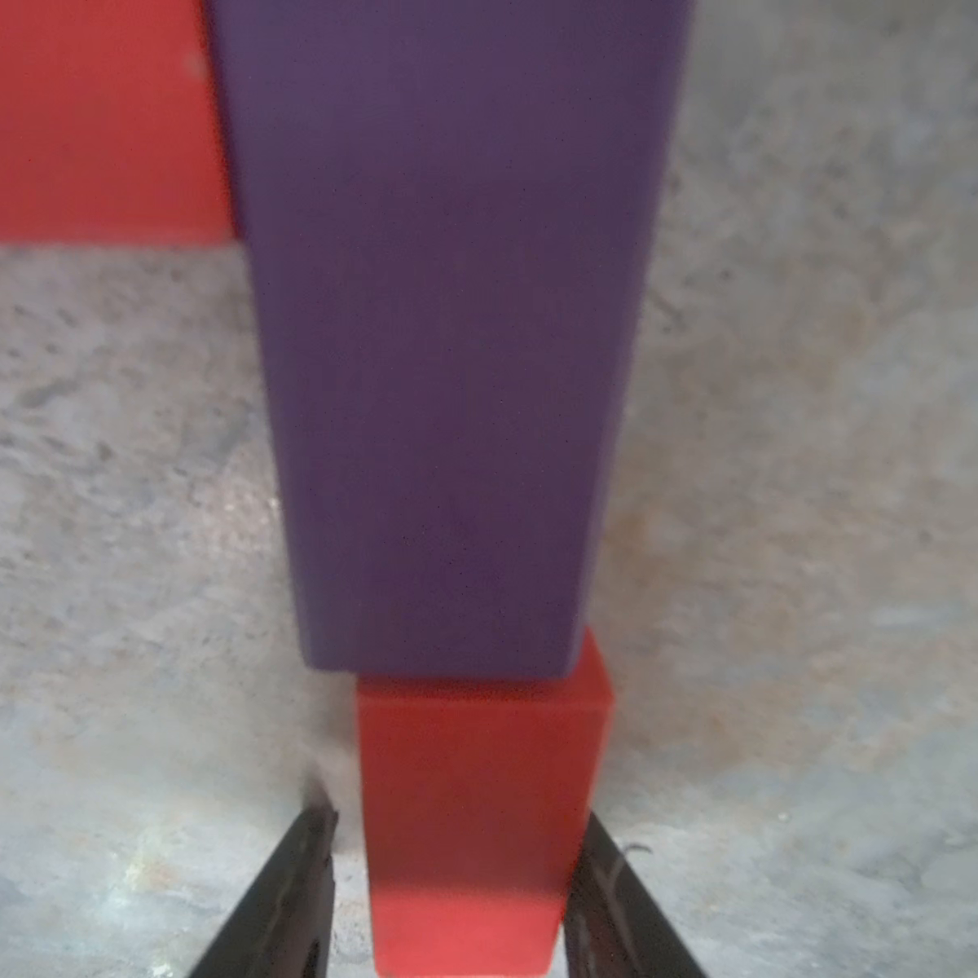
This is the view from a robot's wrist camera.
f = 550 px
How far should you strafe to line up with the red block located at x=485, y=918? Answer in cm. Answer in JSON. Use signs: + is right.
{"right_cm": 0.6}
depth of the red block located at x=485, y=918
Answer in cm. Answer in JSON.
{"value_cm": 8.4}
